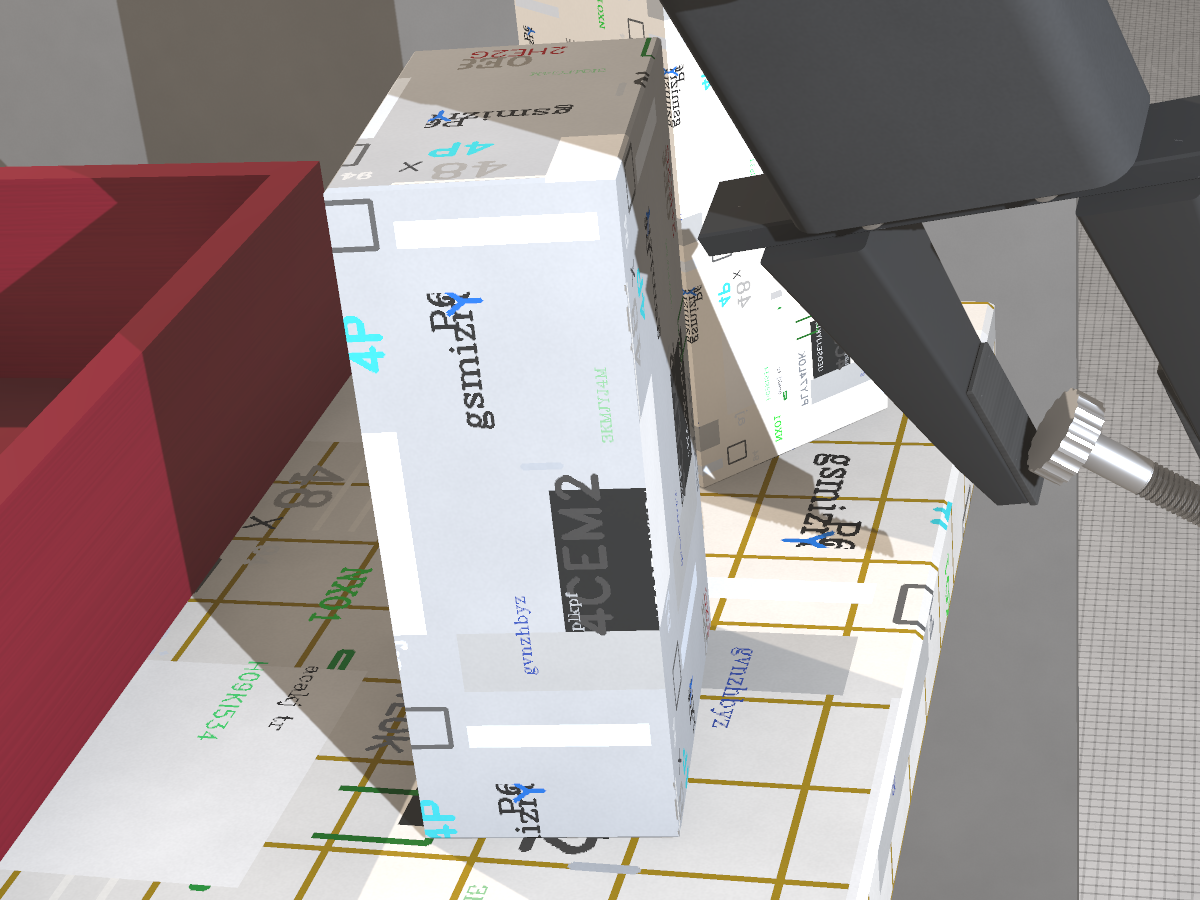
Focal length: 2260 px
the box at pixel [530, 434] z-depth = 46.7 centimeters
range to the point at [320, 666] = 59.1 centimeters
distance camera to the point at [870, 596] = 59.6 centimeters
distance from the point at [870, 596] to the box at pixel [530, 434] = 16.1 centimeters
the point at [1107, 284] / the point at [320, 666] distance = 223.4 centimeters
the point at [131, 209]–the point at [477, 585] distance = 29.9 centimeters
